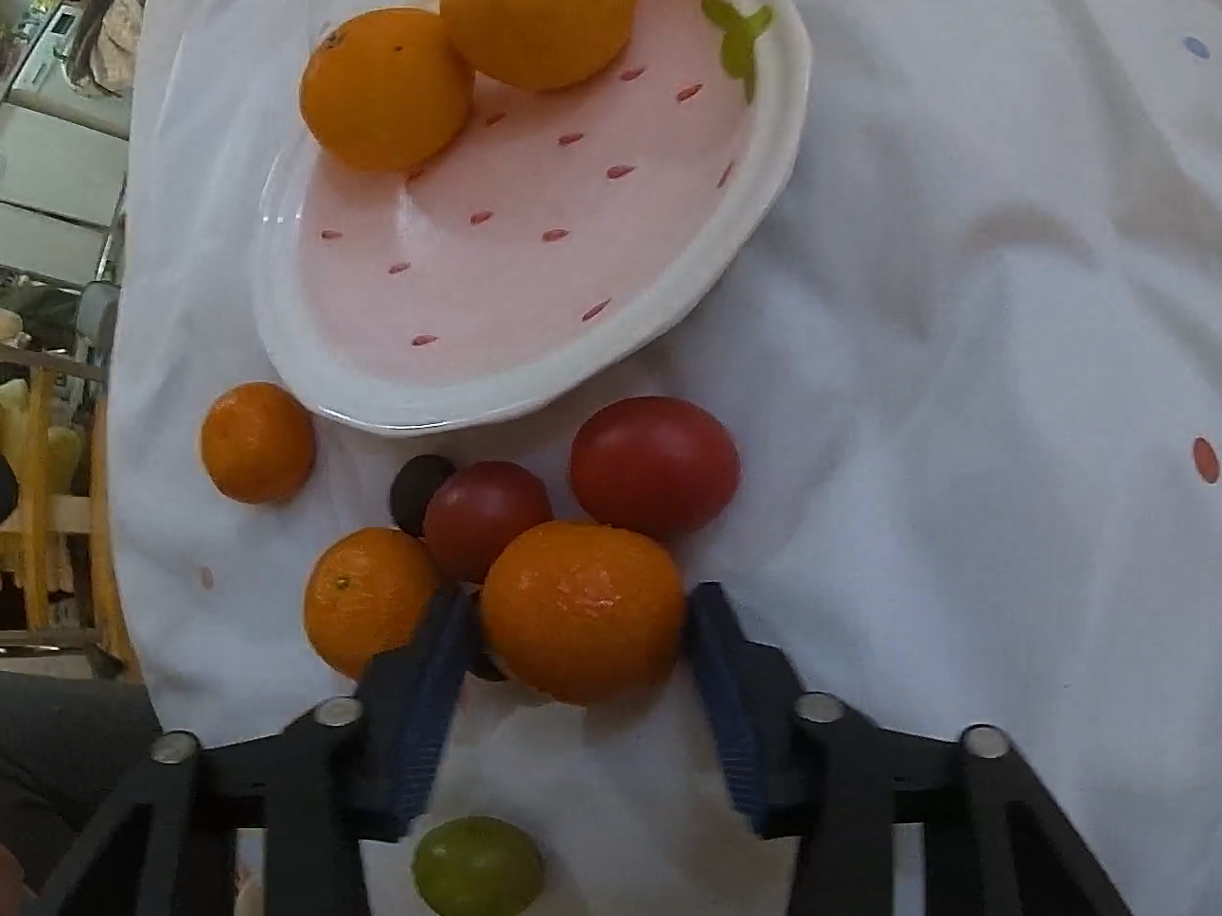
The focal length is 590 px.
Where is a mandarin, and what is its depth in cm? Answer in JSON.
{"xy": [584, 609], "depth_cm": 10.5}
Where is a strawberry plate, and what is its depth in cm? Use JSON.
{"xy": [754, 202], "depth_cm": 11.1}
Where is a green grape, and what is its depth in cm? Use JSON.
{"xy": [477, 870], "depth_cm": 11.3}
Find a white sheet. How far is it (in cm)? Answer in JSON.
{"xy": [1029, 354], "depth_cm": 9.6}
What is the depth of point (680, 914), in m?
0.103
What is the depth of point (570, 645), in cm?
10.4
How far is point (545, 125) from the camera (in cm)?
17.0
